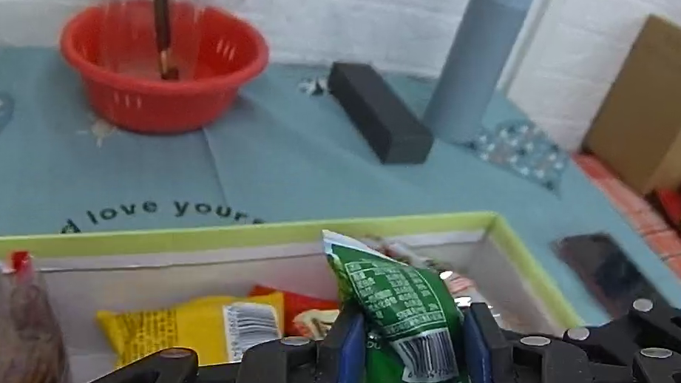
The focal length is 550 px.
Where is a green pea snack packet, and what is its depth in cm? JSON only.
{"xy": [409, 332], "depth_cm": 13.1}
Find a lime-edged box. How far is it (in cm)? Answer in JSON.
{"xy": [231, 236], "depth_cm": 24.5}
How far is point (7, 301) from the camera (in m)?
0.176
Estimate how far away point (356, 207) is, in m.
0.438
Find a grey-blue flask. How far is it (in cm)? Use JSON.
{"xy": [479, 51], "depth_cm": 52.9}
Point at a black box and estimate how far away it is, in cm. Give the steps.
Pixel: (379, 110)
Endpoints: (358, 131), (398, 95)
Size in the image = sqrt((398 - 358)**2 + (131 - 95)**2) = 54 px
True size ~ 5.5 cm
Distance = focal length * true size / size in the image = 550 * 5.5 / 54 = 56.0 cm
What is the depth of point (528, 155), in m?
0.618
